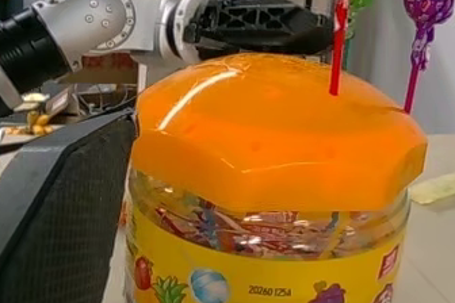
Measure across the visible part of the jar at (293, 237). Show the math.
Real size ≈ 13.5 cm
Edge pixels: (126, 234), (402, 239)
Size in the image = √((402 - 126)² + (239 - 234)²) = 276 px
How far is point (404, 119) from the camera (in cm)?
27.4
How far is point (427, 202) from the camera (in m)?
0.633
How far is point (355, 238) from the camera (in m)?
0.238
